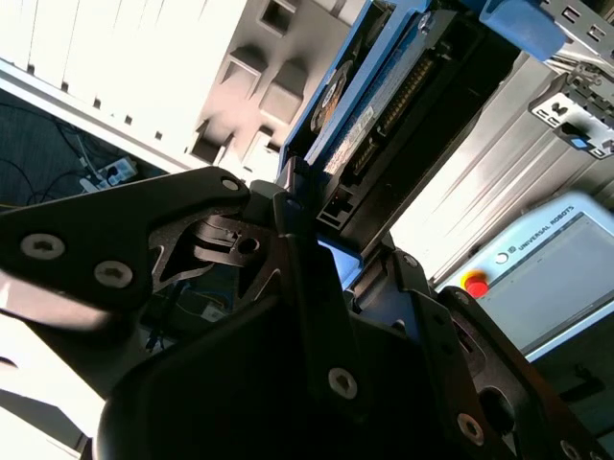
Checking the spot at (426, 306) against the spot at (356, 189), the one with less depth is the spot at (426, 306).
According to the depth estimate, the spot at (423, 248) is 54.9 cm from the camera.
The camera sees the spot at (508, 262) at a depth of 51.0 cm.
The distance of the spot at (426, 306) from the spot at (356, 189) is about 4.4 cm.
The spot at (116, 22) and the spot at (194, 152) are 16.0 cm apart.
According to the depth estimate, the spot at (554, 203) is 46.3 cm from the camera.
